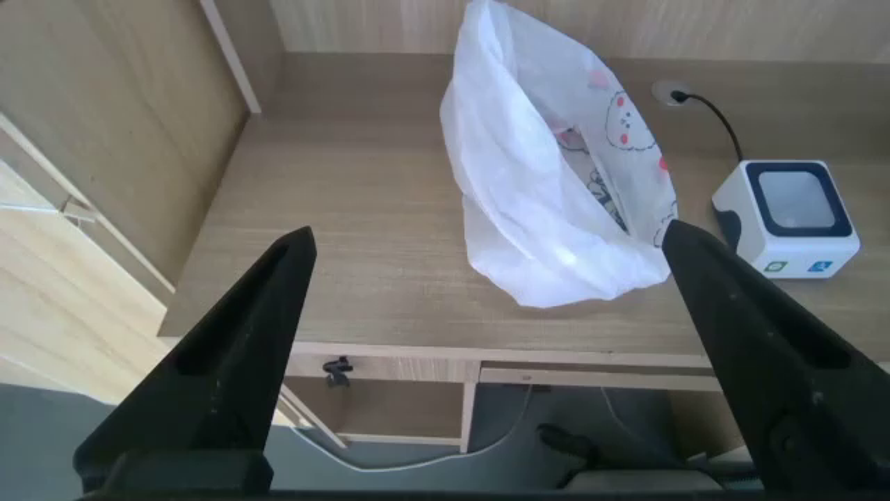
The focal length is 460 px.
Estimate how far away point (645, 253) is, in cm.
42.2
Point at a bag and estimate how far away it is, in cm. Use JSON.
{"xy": [554, 153], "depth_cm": 43.6}
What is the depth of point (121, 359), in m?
0.740
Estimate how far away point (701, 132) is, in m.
0.599
